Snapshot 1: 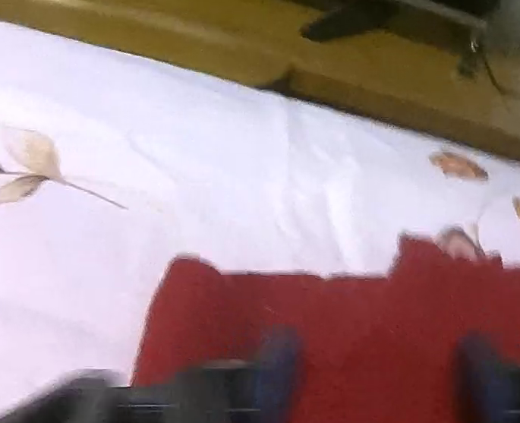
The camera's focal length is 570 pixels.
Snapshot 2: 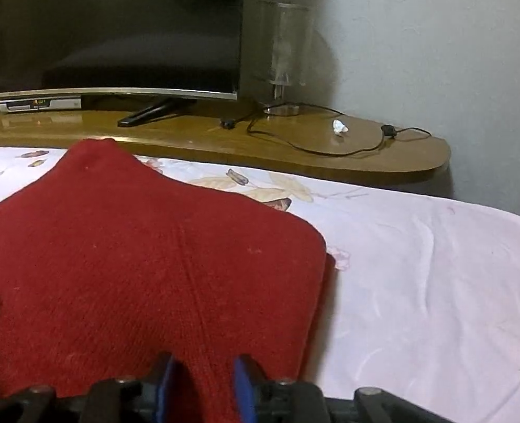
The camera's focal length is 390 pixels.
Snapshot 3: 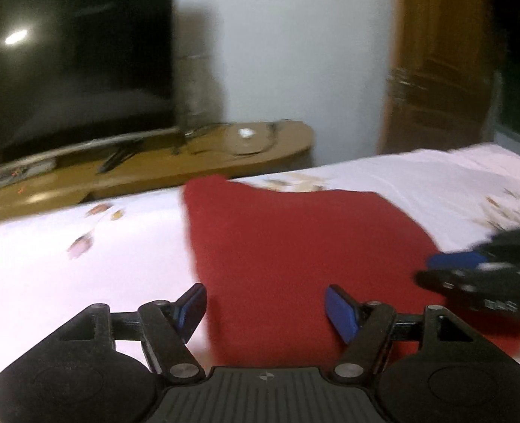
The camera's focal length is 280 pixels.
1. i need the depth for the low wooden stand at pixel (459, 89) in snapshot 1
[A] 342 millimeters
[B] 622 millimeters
B
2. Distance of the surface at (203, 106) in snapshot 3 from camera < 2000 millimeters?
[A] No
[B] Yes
B
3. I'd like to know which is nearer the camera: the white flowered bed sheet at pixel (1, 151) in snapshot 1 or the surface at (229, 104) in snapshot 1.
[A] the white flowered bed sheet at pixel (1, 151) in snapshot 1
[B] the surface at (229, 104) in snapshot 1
A
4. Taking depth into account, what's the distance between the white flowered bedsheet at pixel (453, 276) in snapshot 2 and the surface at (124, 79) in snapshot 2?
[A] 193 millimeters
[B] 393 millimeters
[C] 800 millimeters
C
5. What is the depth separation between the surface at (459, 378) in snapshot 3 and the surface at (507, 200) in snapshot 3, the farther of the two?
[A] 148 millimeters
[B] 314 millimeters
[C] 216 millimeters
B
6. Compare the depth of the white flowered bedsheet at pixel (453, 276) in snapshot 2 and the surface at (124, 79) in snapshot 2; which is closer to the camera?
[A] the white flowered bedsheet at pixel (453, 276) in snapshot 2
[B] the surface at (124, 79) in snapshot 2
A
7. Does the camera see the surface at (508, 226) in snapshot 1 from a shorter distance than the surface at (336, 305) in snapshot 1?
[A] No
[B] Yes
A
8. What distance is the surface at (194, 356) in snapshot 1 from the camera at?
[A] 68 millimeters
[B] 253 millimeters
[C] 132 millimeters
C
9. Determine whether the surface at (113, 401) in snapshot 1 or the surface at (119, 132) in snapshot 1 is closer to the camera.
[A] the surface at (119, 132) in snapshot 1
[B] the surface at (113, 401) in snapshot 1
B
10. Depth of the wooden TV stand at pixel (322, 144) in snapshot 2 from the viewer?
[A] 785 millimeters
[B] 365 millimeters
A
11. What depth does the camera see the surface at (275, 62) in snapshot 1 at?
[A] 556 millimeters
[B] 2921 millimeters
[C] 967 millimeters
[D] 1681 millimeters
A
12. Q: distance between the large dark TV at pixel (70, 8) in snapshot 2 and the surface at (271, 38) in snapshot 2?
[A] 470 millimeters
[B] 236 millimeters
A
